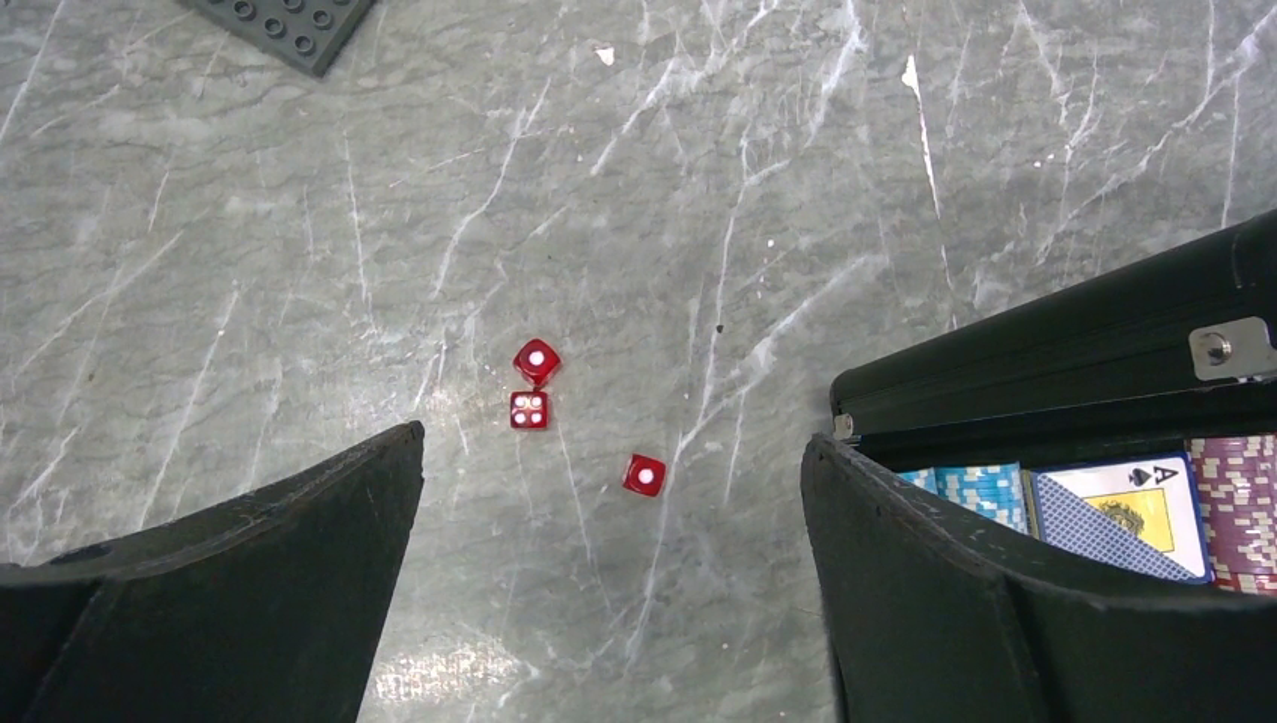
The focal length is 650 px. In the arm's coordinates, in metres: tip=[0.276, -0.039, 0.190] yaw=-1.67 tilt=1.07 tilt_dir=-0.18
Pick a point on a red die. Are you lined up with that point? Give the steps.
Red die: at (645, 475)
Spot straight below the gripper: (576, 462)
Gap right in the image ≈ 0.032 m
Gap up in the image ≈ -0.006 m
Image right, in the arm's axes = (cos(yaw), sin(yaw)) = (cos(-1.67), sin(-1.67)) = (-0.099, -0.995)
Image up, in the arm's axes = (-sin(yaw), cos(yaw)) = (0.995, -0.099)
Move = gap right × image right + gap up × image up = 0.032 × (-0.099, -0.995) + (-0.006) × (0.995, -0.099) = (-0.009, -0.031) m
Goal = tip + move = (0.276, -0.039) + (-0.009, -0.031) = (0.267, -0.070) m
Length of the move = √((-0.009)² + (-0.031)²) = 0.032 m
Lined up (within 0.02 m)? 0.032 ≥ 0.02, so no
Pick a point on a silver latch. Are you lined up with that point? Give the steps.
Silver latch: at (1235, 354)
Spot straight below the gripper: (576, 462)
Gap right in the image ≈ 0.112 m
Gap up in the image ≈ 0.015 m
Image right, in the arm's axes = (cos(yaw), sin(yaw)) = (cos(-1.67), sin(-1.67)) = (-0.099, -0.995)
Image up, in the arm's axes = (-sin(yaw), cos(yaw)) = (0.995, -0.099)
Move = gap right × image right + gap up × image up = 0.112 × (-0.099, -0.995) + 0.015 × (0.995, -0.099) = (0.004, -0.113) m
Goal = tip + move = (0.276, -0.039) + (0.004, -0.113) = (0.280, -0.152) m
Length of the move = √(0.004² + (-0.113)²) = 0.113 m
Lined up (within 0.02 m)? 0.113 ≥ 0.02, so no
